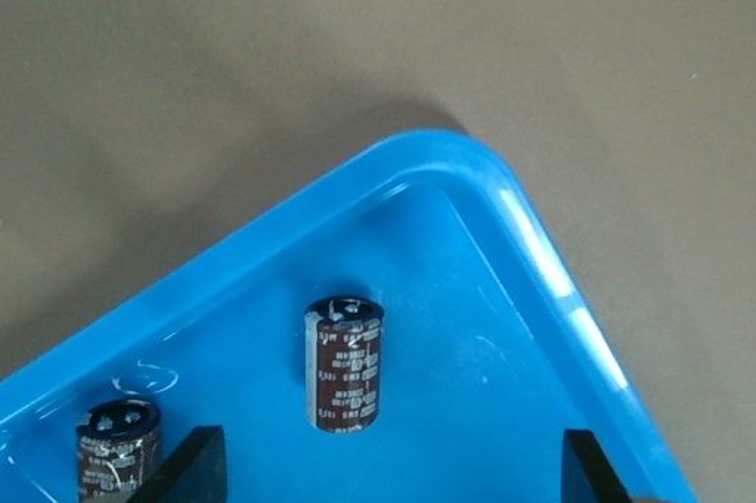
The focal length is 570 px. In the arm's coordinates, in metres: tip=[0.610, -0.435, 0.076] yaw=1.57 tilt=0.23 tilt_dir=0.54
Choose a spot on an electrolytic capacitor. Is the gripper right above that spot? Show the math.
Electrolytic capacitor: at (344, 325)
Going straight down, the gripper lands at: (384, 362)
Offset right in the image ≈ -0.014 m
Offset up in the image ≈ 0.020 m
Image right, in the arm's axes = (cos(yaw), sin(yaw)) = (cos(1.57), sin(1.57)) = (0.001, 1.000)
Image up, in the arm's axes = (-sin(yaw), cos(yaw)) = (-1.000, 0.001)
Move = offset right × image right + offset up × image up = -0.014 × (0.001, 1.000) + 0.020 × (-1.000, 0.001) = (-0.020, -0.014) m
Target = tip + move = (0.610, -0.435) + (-0.020, -0.014) = (0.590, -0.449) m
Length of the move = √((-0.020)² + (-0.014)²) = 0.024 m
Lined up (within 0.02 m)? 0.024 ≥ 0.02, so no
